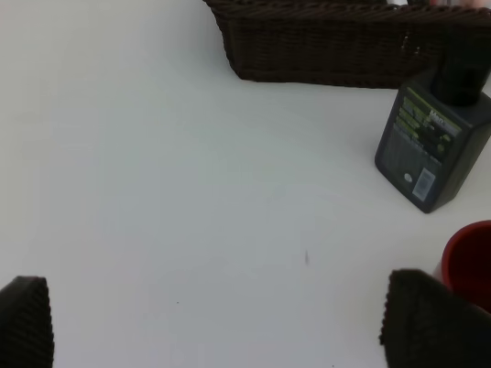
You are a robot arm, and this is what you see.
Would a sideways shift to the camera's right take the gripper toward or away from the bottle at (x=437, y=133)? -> toward
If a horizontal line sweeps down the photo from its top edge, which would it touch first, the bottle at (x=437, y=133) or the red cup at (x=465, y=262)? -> the bottle
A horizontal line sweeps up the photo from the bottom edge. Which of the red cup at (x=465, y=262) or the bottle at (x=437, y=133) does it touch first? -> the red cup
